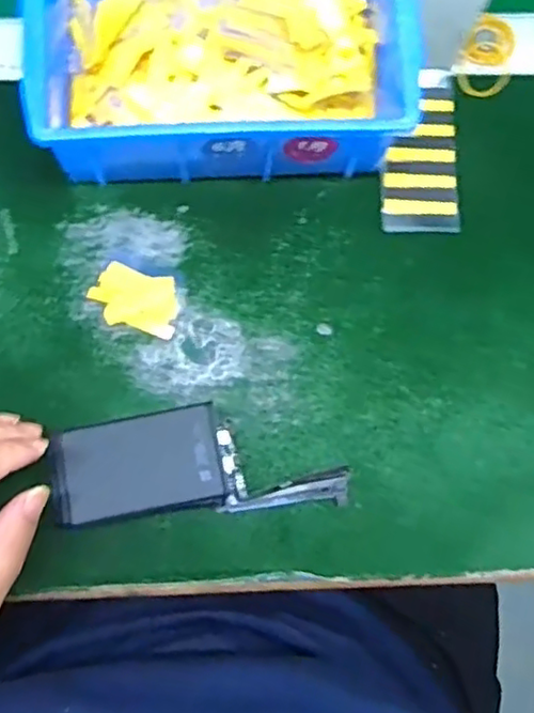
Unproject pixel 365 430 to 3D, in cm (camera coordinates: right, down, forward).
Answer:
(5.3, 4.0, 37.8)

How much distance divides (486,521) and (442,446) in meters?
0.044

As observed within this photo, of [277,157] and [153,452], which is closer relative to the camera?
[153,452]

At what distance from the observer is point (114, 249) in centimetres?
39.1

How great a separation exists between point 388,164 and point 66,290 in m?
0.202

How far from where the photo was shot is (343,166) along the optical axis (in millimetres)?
393

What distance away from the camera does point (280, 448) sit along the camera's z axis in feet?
1.219

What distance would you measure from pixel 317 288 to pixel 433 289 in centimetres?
6.6

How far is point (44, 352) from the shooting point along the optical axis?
37.4cm

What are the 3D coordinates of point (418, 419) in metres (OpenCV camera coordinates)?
(0.082, 0.034, 0.381)

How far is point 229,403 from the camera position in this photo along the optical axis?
1.231 feet

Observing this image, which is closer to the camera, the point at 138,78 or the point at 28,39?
the point at 28,39

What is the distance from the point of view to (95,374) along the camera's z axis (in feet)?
1.228

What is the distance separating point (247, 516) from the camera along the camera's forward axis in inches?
14.27

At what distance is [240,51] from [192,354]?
173 mm

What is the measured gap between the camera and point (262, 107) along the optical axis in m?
0.388

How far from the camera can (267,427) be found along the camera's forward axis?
0.374 m

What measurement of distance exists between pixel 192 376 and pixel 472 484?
16.2 centimetres

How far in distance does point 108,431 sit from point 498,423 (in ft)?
0.693

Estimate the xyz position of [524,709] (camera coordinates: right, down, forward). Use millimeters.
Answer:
(385, 528, 1049)

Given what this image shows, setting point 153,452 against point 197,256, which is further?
point 197,256
